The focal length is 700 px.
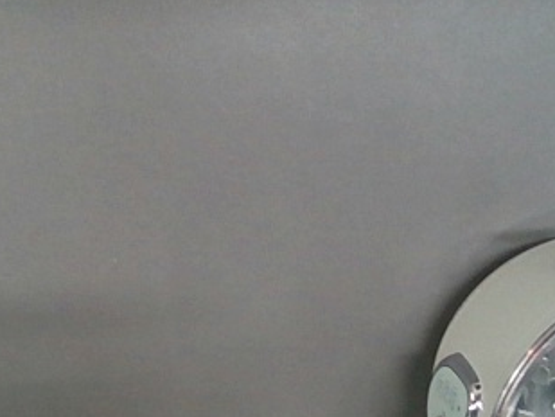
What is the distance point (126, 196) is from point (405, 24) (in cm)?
24.3

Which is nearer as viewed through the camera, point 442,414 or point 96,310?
point 442,414

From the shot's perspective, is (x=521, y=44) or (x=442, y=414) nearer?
(x=442, y=414)

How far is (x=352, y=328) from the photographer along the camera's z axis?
22.19 inches

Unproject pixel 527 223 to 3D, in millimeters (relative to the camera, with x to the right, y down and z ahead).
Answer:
(194, 13, 565)

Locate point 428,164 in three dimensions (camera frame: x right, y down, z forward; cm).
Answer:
(11.4, -3.2, 55.1)

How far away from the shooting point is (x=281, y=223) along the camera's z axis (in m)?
0.546

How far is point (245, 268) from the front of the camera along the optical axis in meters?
0.549

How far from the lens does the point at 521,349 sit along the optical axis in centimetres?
44.7

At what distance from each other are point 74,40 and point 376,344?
33.2cm

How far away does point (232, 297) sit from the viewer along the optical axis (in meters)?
0.551

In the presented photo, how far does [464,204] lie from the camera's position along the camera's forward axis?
558mm

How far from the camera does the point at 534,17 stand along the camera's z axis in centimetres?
54.3

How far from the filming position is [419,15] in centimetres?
53.5

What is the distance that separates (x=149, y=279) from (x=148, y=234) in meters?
0.036

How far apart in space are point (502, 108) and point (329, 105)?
0.428 feet

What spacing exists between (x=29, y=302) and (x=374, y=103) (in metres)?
0.309

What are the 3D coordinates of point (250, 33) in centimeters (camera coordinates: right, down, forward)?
(-2.1, -12.7, 52.5)

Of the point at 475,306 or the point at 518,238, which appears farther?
the point at 518,238

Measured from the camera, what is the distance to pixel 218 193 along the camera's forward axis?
1.767ft

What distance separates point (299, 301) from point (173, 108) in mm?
179
